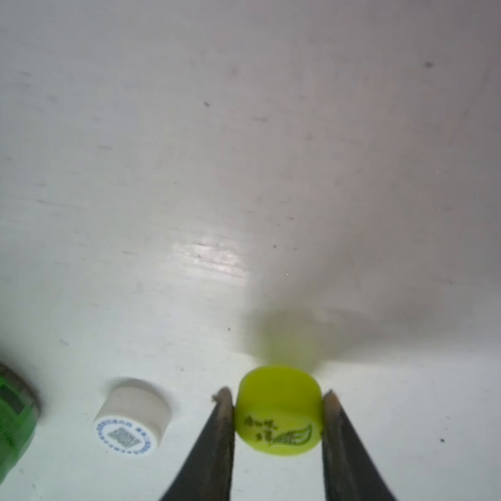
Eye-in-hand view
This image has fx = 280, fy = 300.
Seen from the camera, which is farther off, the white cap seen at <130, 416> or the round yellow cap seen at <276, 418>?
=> the white cap
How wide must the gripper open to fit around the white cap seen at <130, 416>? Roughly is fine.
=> 3cm
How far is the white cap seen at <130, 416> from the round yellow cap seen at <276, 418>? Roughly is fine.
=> 7cm
